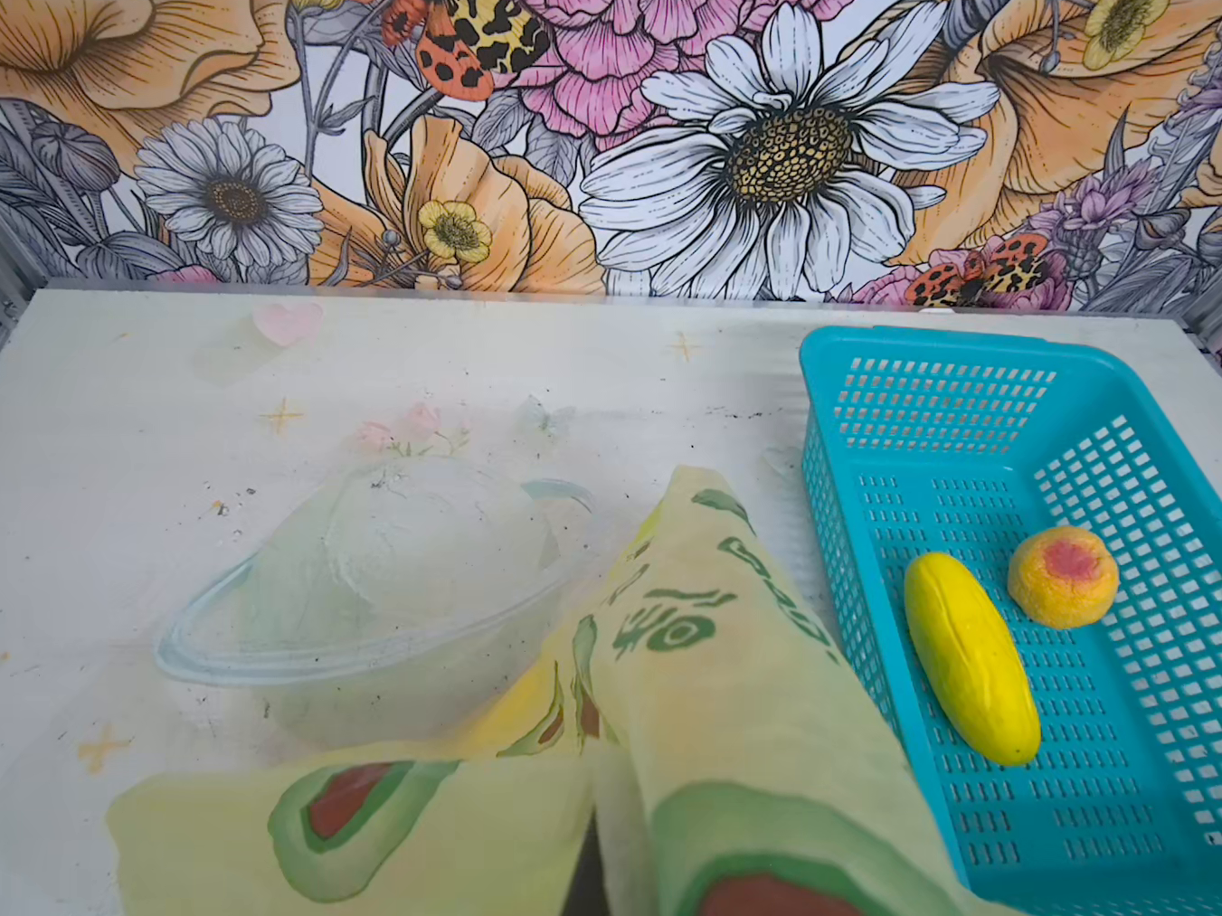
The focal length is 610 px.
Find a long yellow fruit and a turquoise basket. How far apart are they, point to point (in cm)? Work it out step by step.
Long yellow fruit: pixel (961, 637), depth ≈ 37.4 cm
Turquoise basket: pixel (1209, 826), depth ≈ 36.7 cm
Gap across the image ≈ 18.0 cm
Depth gap = 37.4 − 36.7 = 0.7 cm
Total distance = √(gap across the image² + depth gap²) = √(18.0² + 0.7²) = 18.0 cm
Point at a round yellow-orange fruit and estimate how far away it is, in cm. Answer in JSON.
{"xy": [1065, 578], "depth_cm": 40.4}
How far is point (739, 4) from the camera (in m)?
0.421
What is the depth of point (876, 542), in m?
0.463
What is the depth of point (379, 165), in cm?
48.1
